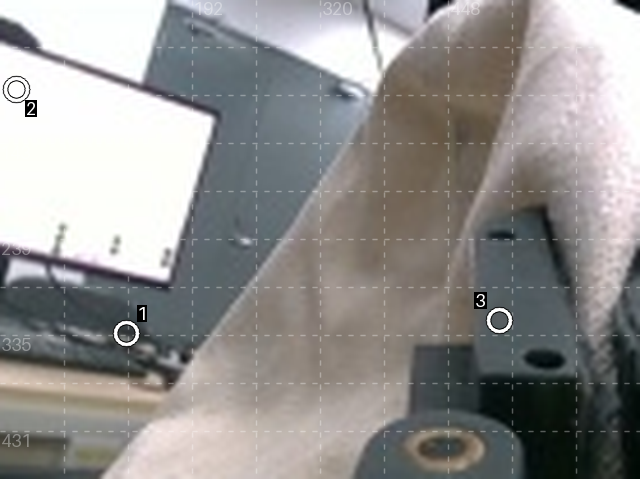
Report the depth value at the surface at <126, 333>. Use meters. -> 2.24 metres
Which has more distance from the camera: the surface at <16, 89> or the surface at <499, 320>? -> The surface at <16, 89>
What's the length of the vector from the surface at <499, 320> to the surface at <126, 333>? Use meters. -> 2.20 metres
